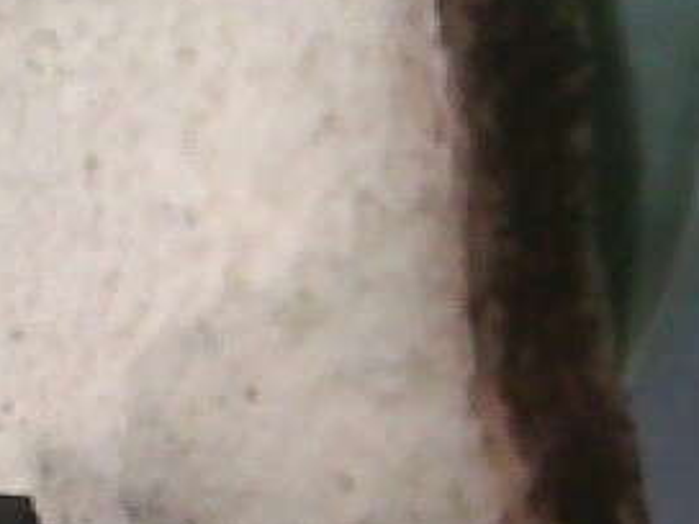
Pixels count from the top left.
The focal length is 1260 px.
Query: How much distance lies between the spot at pixel (204, 206) and the spot at pixel (304, 124), point to point (m)?
Result: The real-world distance between the spot at pixel (204, 206) and the spot at pixel (304, 124) is approximately 0.016 m.
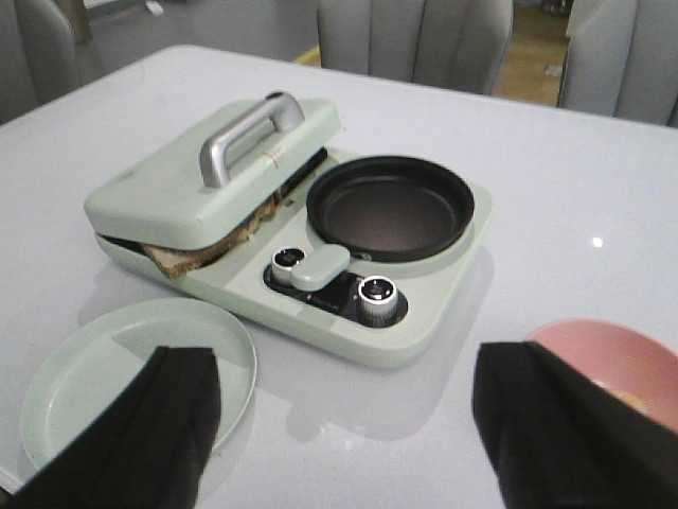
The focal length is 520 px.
Query: How much distance lies between the spot at pixel (510, 27) and the spot at pixel (178, 451), point to point (m)?
Result: The real-world distance between the spot at pixel (510, 27) and the spot at pixel (178, 451) is approximately 1.205 m.
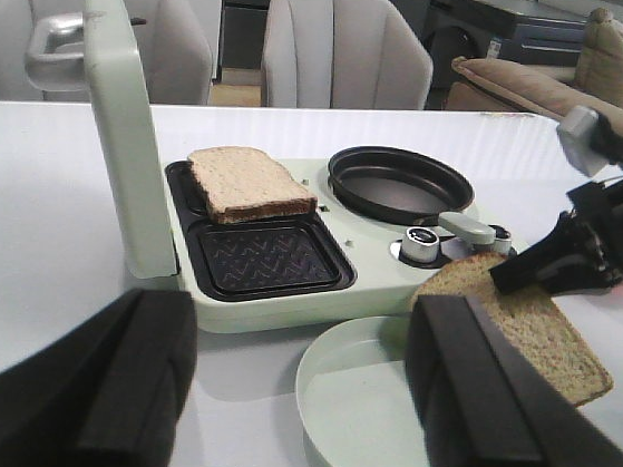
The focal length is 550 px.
Query: How much distance lies between the spot at pixel (363, 33) and the spot at pixel (37, 443), point to point (m)?
Result: The real-world distance between the spot at pixel (363, 33) and the spot at pixel (37, 443) is approximately 1.479 m.
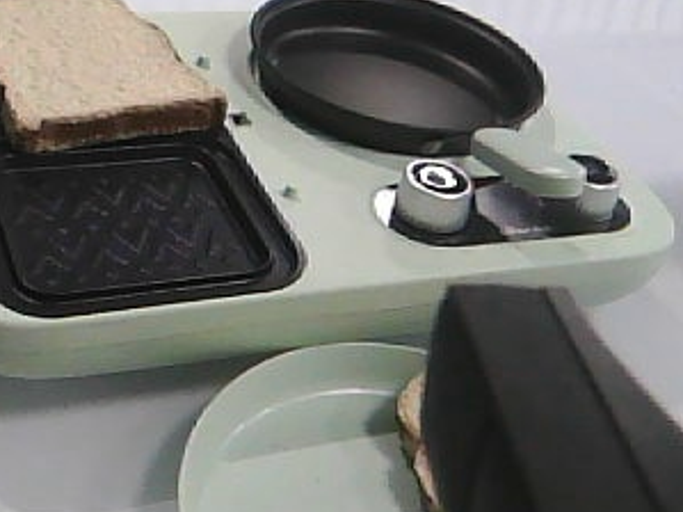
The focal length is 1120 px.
Query: How much distance lies between the spot at pixel (592, 433) and the spot at pixel (533, 494), point to point (m)?
Result: The real-world distance between the spot at pixel (592, 433) and the spot at pixel (533, 494) is approximately 0.010 m.
